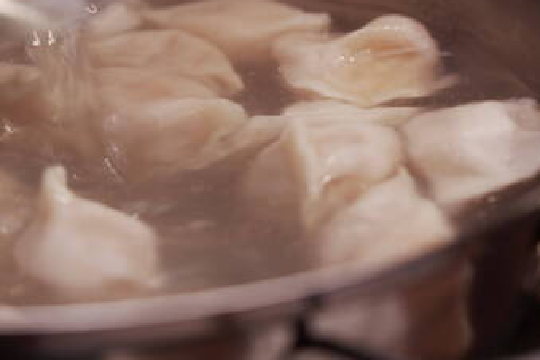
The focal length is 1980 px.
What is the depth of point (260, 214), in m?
0.659
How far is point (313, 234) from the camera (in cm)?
64.9
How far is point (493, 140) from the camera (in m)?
0.698
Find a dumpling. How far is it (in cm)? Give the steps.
Position in the image: (241, 23)
Edges: (147, 18), (327, 27)
Size in pixels = sqrt((327 - 147)**2 + (27 - 18)**2) = 180 px
Actual size ~ 7.0 cm
Depth = focal length * actual size / size in pixels = 1980 * 7.0 / 180 = 77.0 cm
